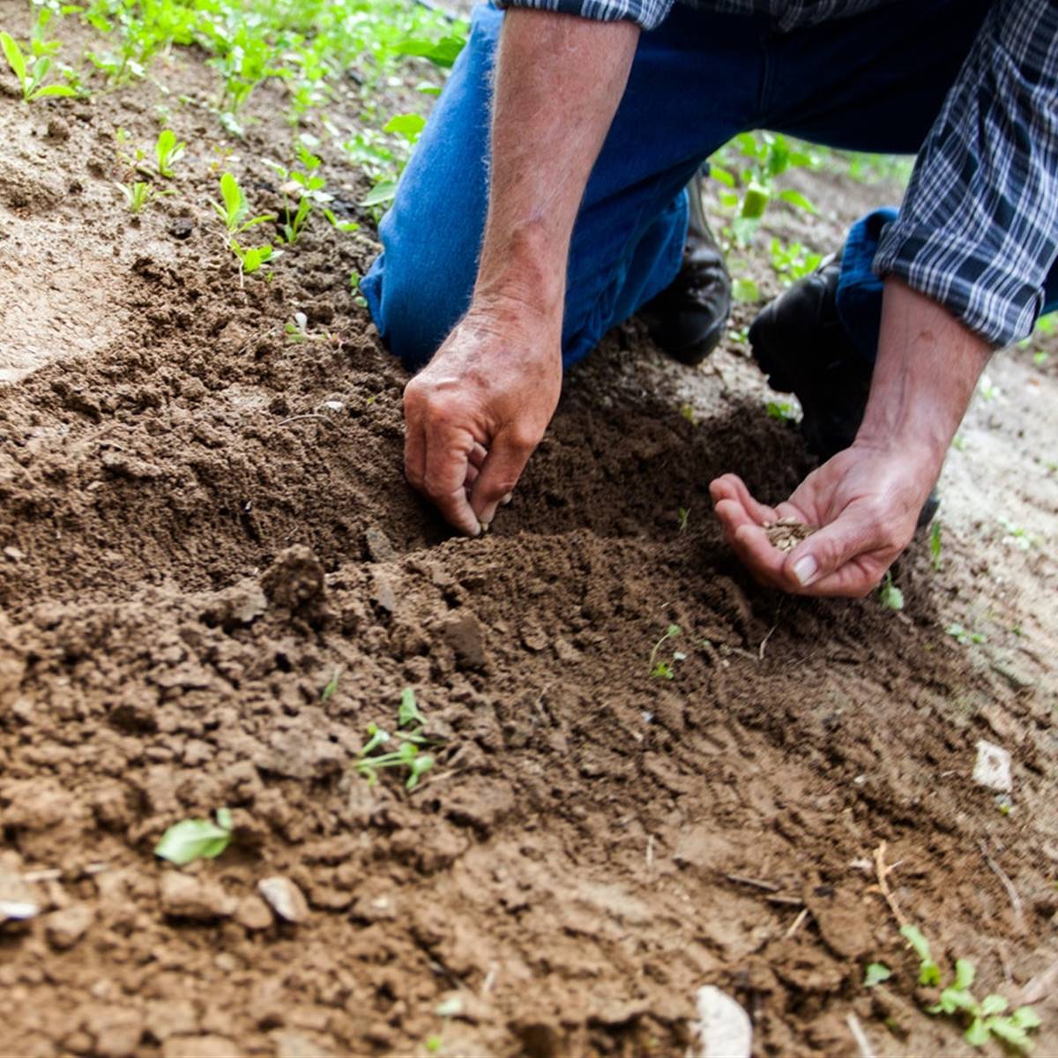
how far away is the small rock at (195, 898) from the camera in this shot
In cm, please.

I'd estimate 82.4 cm.

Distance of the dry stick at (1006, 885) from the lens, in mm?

Its depth is about 987 mm.

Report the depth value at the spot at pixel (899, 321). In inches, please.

Close to 45.5 in.

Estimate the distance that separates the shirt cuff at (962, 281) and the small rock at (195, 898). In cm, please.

Looks like 67.9 cm.

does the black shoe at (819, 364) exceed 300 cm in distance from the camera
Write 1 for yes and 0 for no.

0

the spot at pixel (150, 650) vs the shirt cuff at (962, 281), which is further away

The shirt cuff at (962, 281) lies farther out.

